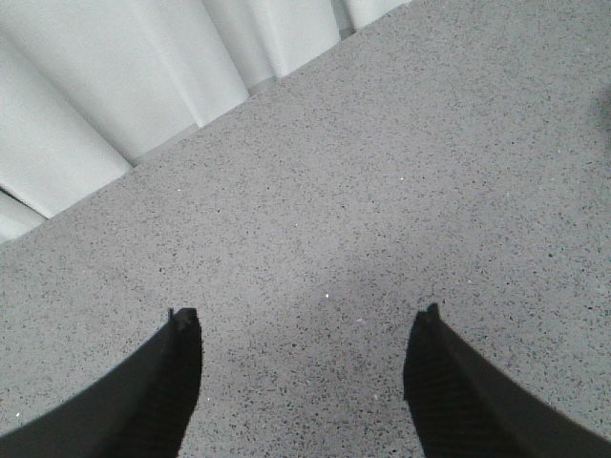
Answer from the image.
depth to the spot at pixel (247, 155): 20.3 inches
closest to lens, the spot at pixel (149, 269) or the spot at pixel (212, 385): The spot at pixel (212, 385)
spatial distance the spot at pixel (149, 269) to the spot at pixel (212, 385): 5.3 inches
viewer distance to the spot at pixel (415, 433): 14.2 inches
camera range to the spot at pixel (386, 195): 18.2 inches
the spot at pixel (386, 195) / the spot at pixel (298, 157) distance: 4.1 inches
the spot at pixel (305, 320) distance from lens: 16.4 inches
